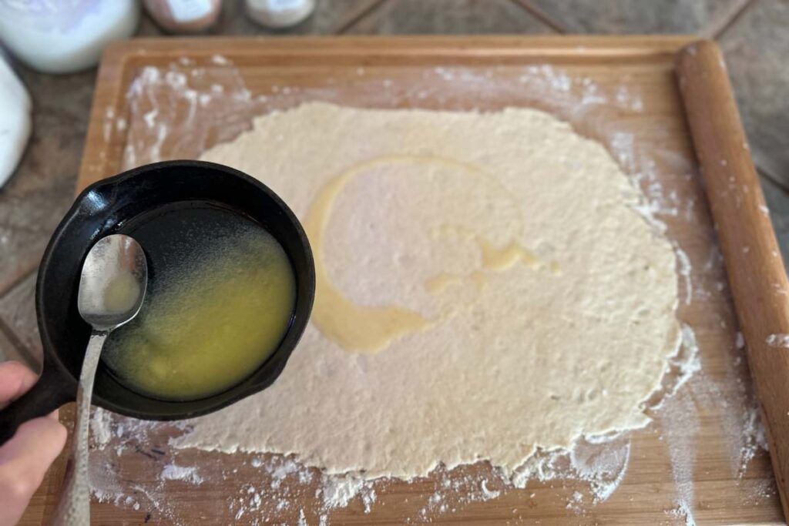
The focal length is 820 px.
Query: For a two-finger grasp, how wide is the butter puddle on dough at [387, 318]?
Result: 161 millimetres
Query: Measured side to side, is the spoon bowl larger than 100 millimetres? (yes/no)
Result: No
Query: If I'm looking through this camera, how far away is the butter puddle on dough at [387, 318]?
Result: 594 millimetres
